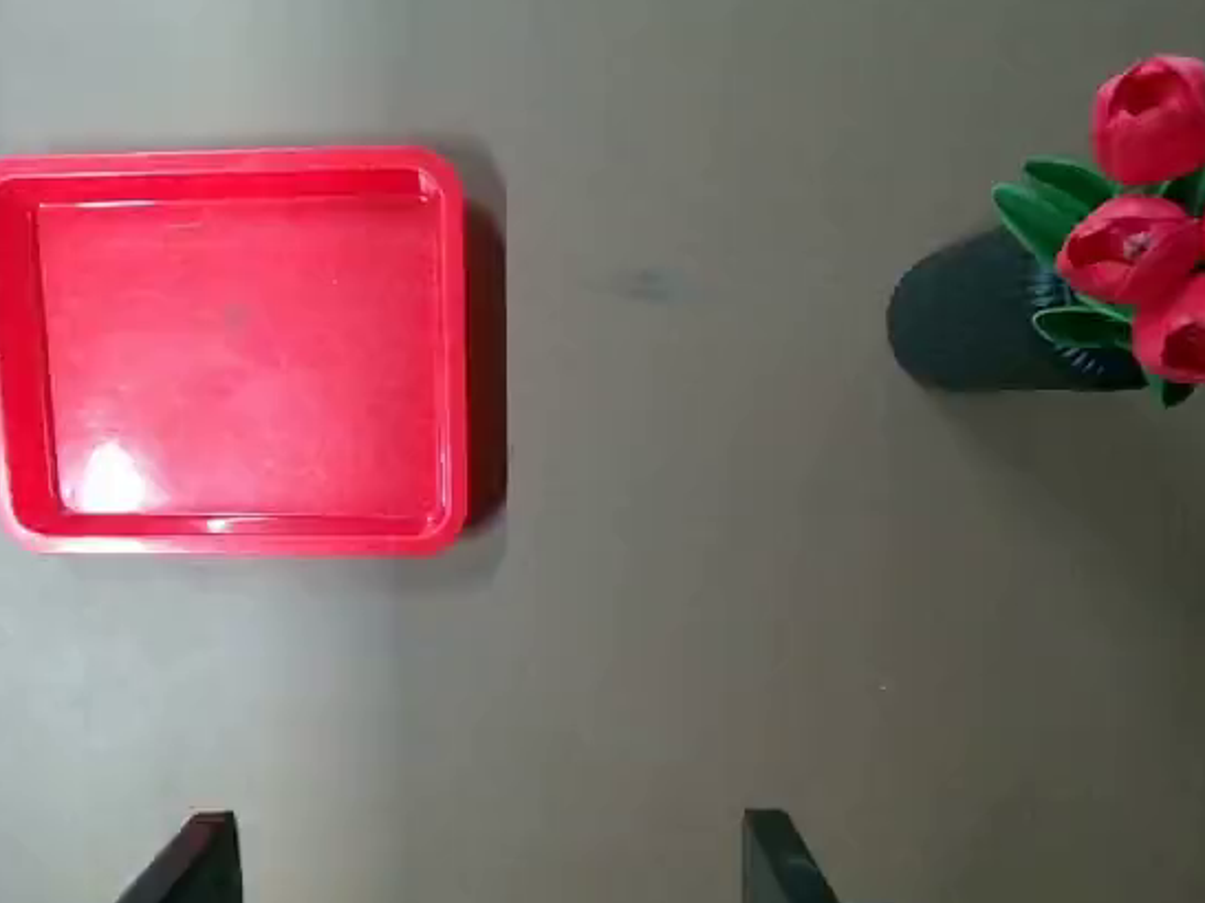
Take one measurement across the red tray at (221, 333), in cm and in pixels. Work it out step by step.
True size ~ 26.0 cm
Edges: (216, 152), (220, 550)
Apparent size = sqrt((220 - 216)**2 + (550 - 152)**2) = 398 px
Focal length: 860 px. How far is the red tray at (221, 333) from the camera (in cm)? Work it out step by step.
Distance = focal length * true size / apparent size = 860 * 26.0 / 398 = 56.2 cm
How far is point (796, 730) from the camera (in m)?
0.605
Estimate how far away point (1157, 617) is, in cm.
57.9
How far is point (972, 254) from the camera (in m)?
0.451
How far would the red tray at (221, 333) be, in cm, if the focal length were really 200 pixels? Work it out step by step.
Distance = focal length * true size / apparent size = 200 * 26.0 / 398 = 13.1 cm
